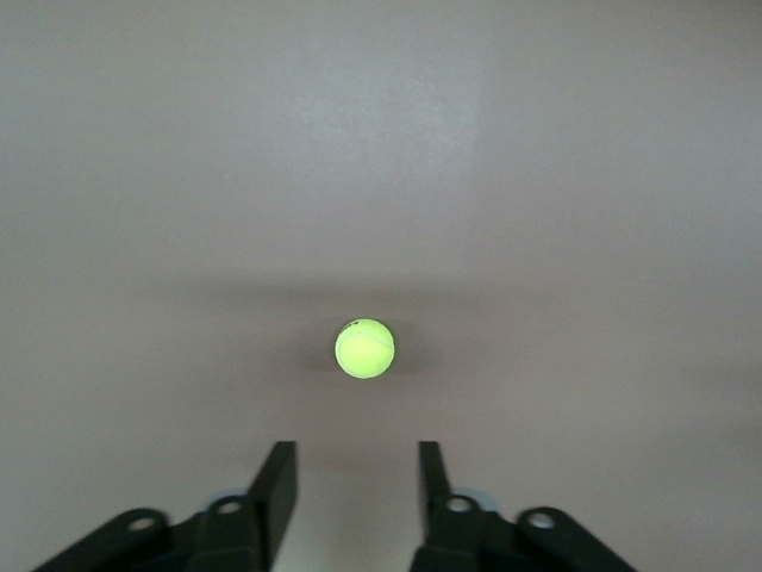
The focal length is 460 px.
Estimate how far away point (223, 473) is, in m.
0.57
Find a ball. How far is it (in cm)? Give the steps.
Position in the image: (366, 340)
Edges: (364, 318), (364, 378)
Apparent size = 378 - 318 = 60 px
Real size ~ 6.5 cm
Depth = focal length * real size / apparent size = 460 * 6.5 / 60 = 49.8 cm
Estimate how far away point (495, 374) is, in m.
0.56
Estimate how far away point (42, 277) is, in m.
0.51
